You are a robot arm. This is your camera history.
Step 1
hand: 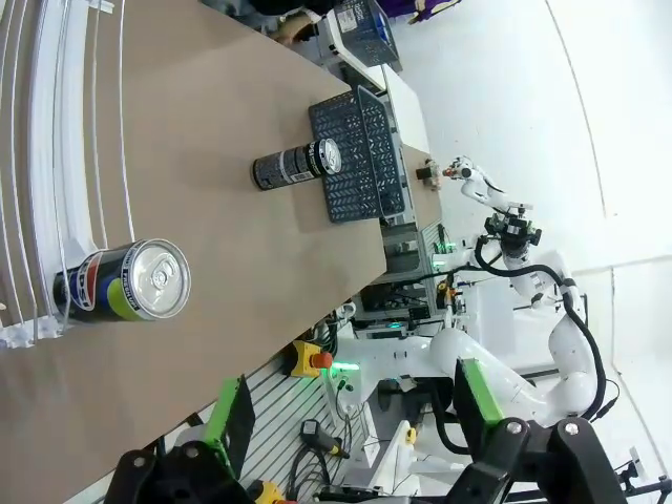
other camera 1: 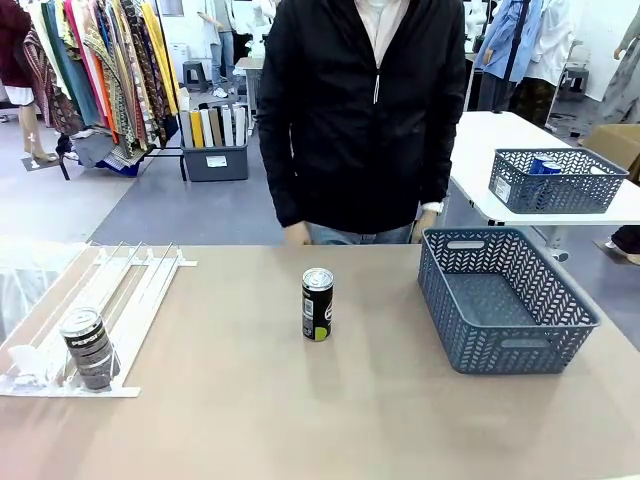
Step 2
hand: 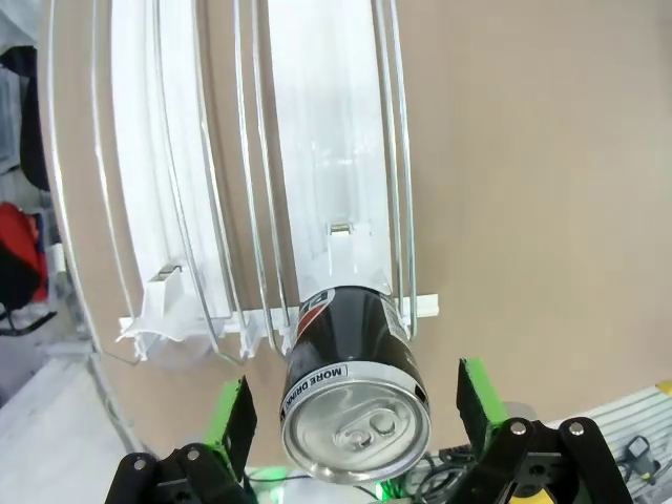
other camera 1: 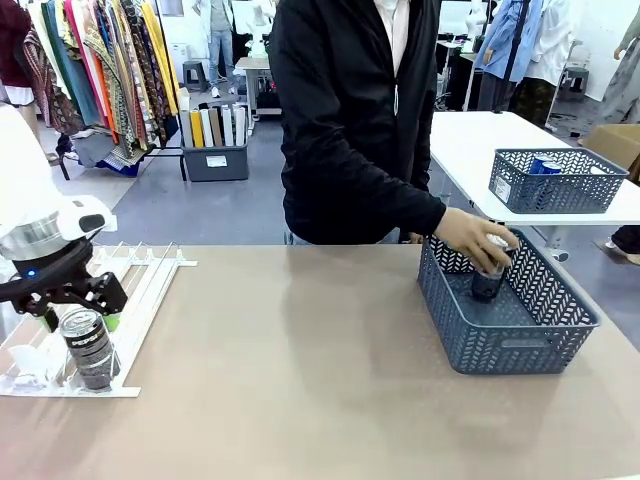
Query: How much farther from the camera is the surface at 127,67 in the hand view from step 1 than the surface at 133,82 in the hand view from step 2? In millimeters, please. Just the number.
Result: 155
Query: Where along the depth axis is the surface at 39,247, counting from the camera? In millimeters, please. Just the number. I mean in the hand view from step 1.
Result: 261
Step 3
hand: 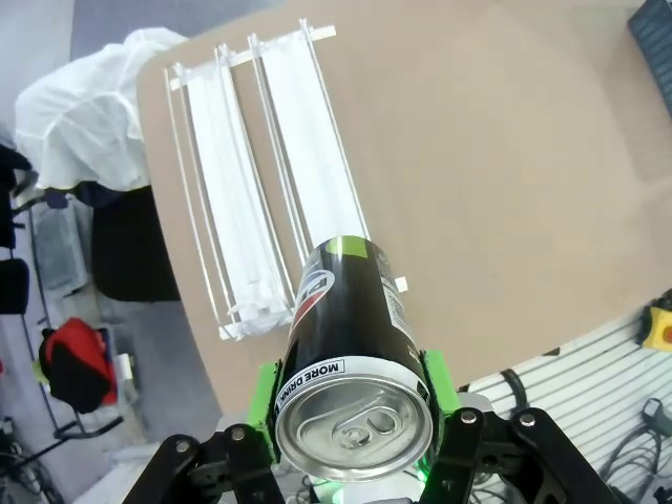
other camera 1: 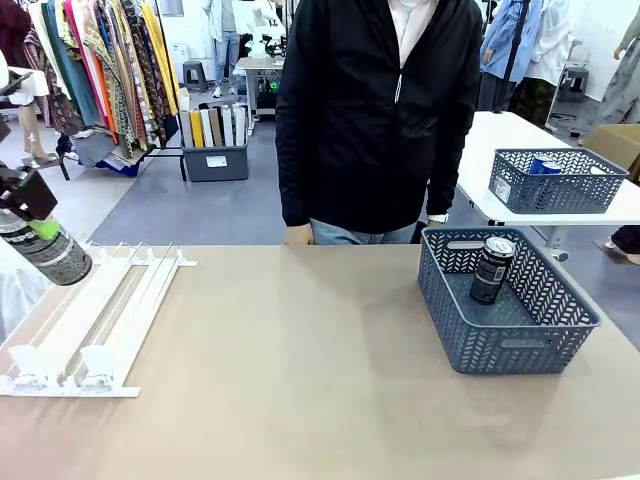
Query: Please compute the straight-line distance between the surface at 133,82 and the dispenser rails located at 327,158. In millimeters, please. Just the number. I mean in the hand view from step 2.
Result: 145
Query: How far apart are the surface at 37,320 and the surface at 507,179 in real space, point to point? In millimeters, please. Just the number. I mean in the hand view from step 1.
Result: 4556
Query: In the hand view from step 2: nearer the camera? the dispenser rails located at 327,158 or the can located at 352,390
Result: can
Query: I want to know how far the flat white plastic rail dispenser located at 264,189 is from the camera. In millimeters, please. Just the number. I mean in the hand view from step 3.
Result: 468
